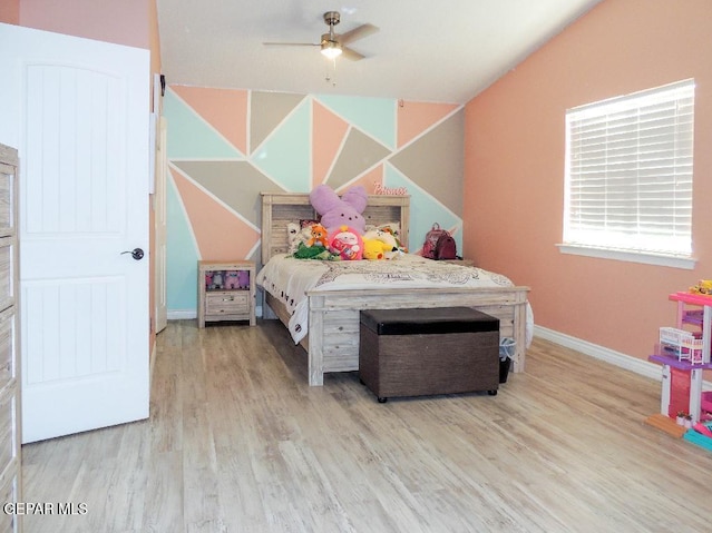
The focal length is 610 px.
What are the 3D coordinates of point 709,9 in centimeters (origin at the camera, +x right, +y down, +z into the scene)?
(214, -156, 369)

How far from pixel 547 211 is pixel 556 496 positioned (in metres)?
3.38

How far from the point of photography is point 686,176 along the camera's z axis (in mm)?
3906

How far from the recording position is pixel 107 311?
2.97 metres

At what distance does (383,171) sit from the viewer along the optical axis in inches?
260

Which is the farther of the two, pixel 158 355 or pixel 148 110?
pixel 158 355

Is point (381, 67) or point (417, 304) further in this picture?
point (381, 67)

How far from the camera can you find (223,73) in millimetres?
5722

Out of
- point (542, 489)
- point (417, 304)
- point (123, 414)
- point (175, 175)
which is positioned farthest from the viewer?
point (175, 175)

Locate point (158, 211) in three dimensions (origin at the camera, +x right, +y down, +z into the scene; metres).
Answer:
(-1.68, -0.46, 5.20)

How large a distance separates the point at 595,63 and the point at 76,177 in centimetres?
382

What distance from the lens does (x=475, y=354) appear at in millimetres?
3558

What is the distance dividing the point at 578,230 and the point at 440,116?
2394mm

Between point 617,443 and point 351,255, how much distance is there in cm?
288

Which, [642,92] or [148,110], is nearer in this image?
[148,110]

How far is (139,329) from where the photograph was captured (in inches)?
120

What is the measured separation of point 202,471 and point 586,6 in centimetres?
431

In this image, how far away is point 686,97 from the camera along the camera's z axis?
392 centimetres

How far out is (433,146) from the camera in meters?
6.74

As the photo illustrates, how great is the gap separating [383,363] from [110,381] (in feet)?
4.69

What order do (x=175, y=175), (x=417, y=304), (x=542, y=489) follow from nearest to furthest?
(x=542, y=489) < (x=417, y=304) < (x=175, y=175)

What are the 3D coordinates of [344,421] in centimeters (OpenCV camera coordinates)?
(-6, 81, 319)

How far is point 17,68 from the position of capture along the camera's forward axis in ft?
8.78
